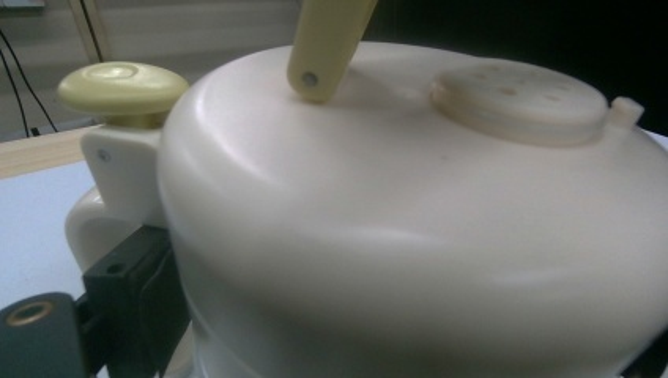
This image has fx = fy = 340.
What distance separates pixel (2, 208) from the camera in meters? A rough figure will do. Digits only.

0.19

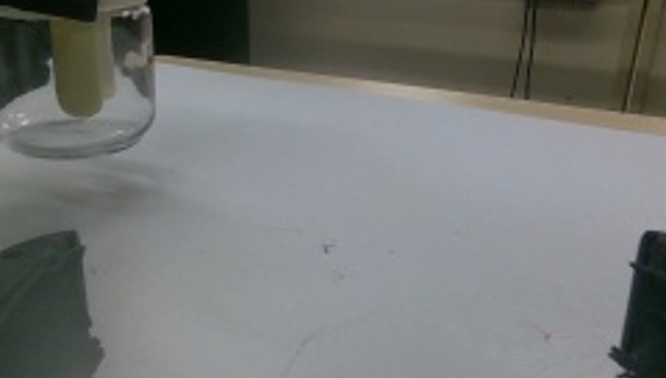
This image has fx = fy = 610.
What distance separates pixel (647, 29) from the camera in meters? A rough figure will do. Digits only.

1.35

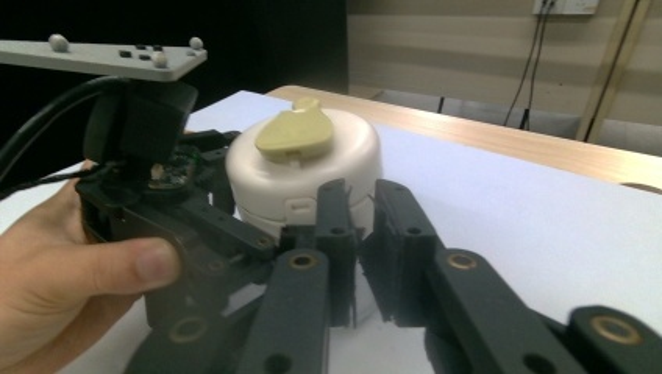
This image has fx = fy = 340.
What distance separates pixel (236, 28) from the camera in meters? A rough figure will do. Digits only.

0.88

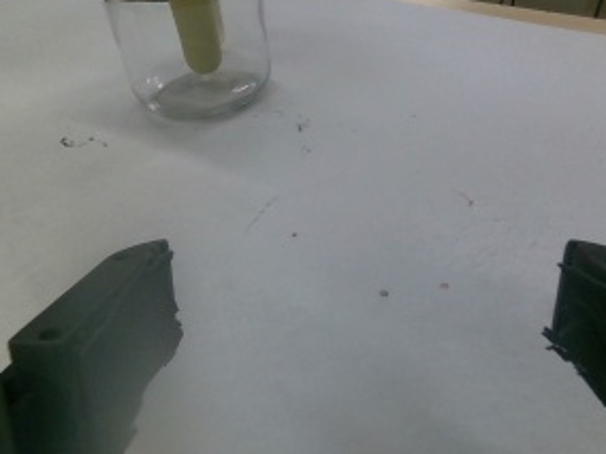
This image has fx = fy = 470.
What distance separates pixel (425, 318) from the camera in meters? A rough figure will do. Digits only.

0.15

